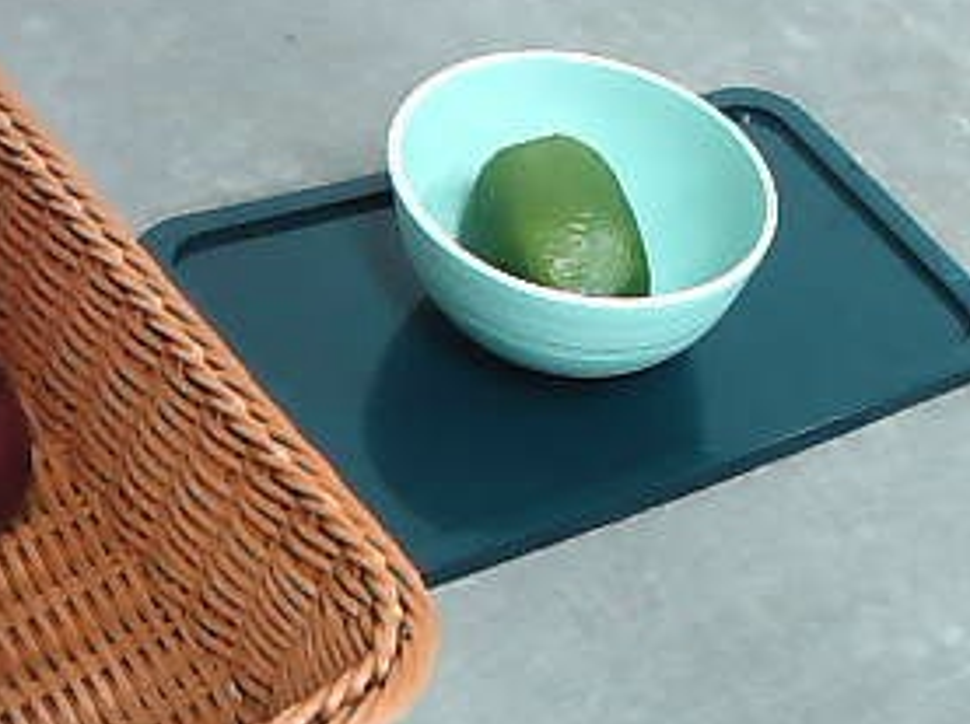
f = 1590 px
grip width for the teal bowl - 11.7 centimeters.
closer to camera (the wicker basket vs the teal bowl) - The wicker basket.
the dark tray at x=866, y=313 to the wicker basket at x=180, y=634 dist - 26.4 centimeters.
